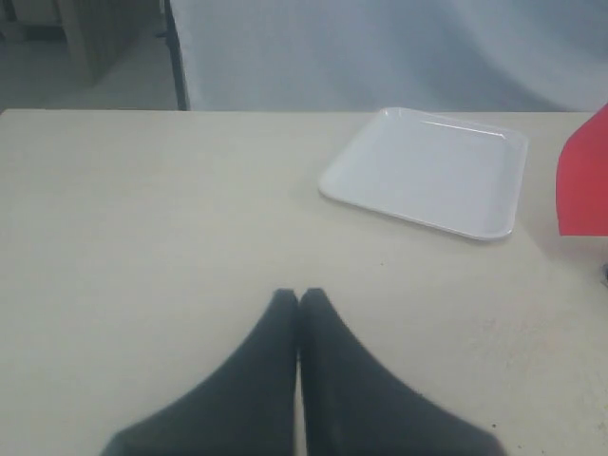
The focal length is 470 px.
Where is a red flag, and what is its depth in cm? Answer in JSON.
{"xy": [587, 186], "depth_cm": 38.4}
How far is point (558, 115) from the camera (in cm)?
67.0
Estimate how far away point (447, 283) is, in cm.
38.8
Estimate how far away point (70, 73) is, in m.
2.51
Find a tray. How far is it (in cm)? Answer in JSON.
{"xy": [427, 170], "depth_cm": 53.1}
